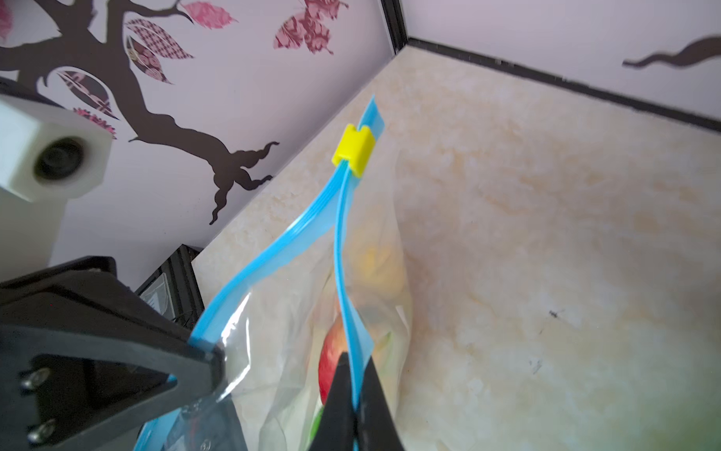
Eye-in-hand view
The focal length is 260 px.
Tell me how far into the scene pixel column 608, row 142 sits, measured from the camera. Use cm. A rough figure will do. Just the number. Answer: 37
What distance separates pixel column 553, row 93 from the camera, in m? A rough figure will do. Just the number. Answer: 0.43
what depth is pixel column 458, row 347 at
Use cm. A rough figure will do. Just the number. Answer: 33
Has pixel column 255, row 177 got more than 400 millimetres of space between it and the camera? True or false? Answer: true
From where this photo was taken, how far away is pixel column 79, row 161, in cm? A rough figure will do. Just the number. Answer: 11
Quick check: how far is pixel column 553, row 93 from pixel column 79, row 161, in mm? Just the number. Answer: 567
